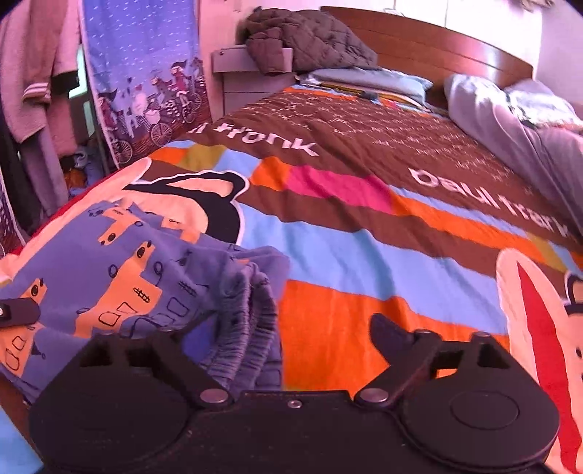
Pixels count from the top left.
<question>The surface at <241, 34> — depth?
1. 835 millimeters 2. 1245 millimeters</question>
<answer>2.</answer>
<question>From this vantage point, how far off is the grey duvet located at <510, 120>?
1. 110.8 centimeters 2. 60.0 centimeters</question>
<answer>2.</answer>
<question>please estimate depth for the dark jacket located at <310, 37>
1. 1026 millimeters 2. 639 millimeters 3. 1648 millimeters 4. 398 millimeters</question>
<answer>1.</answer>
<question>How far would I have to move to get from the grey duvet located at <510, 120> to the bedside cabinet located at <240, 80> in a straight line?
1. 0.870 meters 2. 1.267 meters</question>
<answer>2.</answer>
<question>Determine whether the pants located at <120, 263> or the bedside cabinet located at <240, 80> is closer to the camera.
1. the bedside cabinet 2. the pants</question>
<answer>2.</answer>
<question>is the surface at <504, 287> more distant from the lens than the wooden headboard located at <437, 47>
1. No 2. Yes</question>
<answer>1.</answer>
